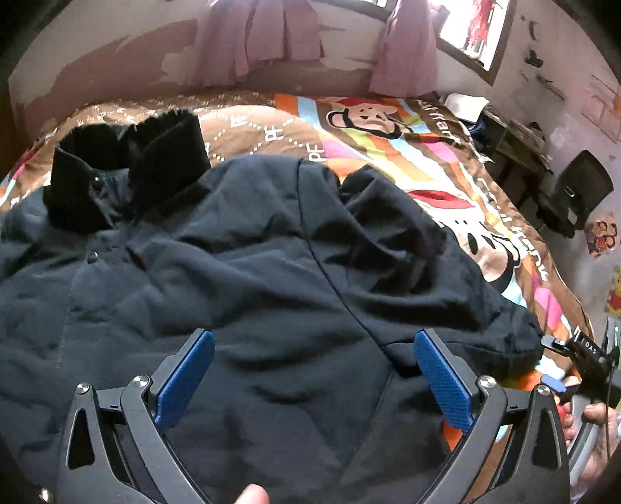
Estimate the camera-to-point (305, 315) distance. Around 140mm.
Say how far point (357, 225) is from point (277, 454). Around 160mm.
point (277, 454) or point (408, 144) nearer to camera Point (277, 454).
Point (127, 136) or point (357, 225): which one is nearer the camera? Point (357, 225).
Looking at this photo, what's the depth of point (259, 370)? Around 120mm.
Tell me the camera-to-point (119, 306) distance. Around 136mm.
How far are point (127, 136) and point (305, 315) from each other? Around 323mm.
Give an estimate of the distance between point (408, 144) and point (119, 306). Around 805mm.
